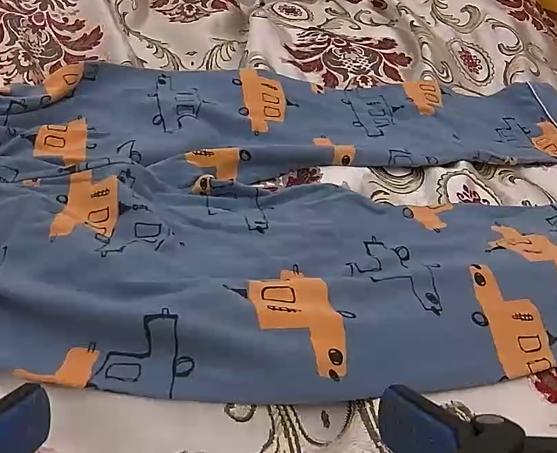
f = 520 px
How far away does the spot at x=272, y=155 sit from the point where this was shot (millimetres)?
399 millimetres
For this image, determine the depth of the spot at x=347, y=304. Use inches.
10.3 inches
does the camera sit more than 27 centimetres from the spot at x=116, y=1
yep
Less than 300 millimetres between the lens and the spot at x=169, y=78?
nope
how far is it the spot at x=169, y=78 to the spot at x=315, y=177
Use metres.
0.181 metres
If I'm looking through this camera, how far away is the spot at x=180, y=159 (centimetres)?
37.8 centimetres
